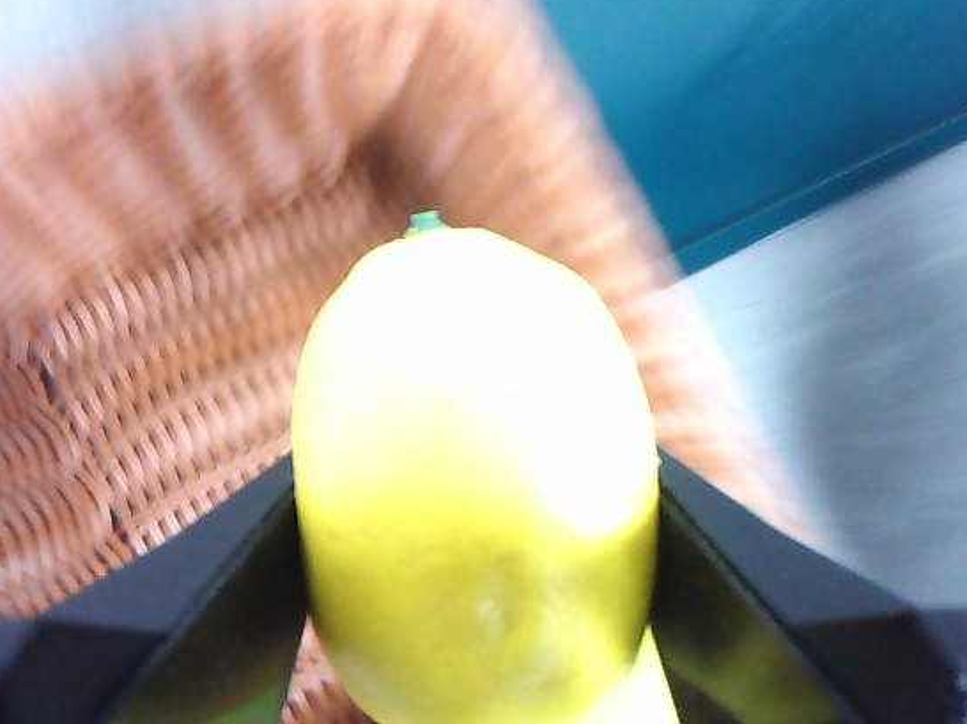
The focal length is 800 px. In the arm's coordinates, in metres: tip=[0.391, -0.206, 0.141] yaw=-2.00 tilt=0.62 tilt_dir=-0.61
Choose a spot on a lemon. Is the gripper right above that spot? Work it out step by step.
Lemon: at (479, 478)
Going straight down, the gripper lands at: (475, 462)
Offset right in the image ≈ -0.005 m
Offset up in the image ≈ -0.003 m
Image right, in the arm's axes = (cos(yaw), sin(yaw)) = (cos(-2.00), sin(-2.00)) = (-0.416, -0.909)
Image up, in the arm's axes = (-sin(yaw), cos(yaw)) = (0.909, -0.416)
Move = offset right * image right + offset up * image up = -0.005 * (-0.416, -0.909) + (-0.003) * (0.909, -0.416) = (-0.001, 0.006) m
Target = tip + move = (0.391, -0.206) + (-0.001, 0.006) = (0.390, -0.200) m
Length of the move = sqrt((-0.001)^2 + 0.006^2) = 0.006 m
Lined up (within 0.02 m)? 0.006 < 0.02, so yes
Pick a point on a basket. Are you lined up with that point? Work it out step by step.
Basket: at (128, 354)
Going straight down, the gripper lands at: (475, 462)
Offset right in the image ≈ -0.092 m
Offset up in the image ≈ 0.038 m
Image right, in the arm's axes = (cos(yaw), sin(yaw)) = (cos(-2.00), sin(-2.00)) = (-0.416, -0.909)
Image up, in the arm's axes = (-sin(yaw), cos(yaw)) = (0.909, -0.416)
Move = offset right * image right + offset up * image up = -0.092 * (-0.416, -0.909) + 0.038 * (0.909, -0.416) = (0.073, 0.068) m
Target = tip + move = (0.391, -0.206) + (0.073, 0.068) = (0.464, -0.138) m
Length of the move = sqrt(0.073^2 + 0.068^2) = 0.100 m
Lined up (within 0.02 m)? 0.100 >= 0.02, so no
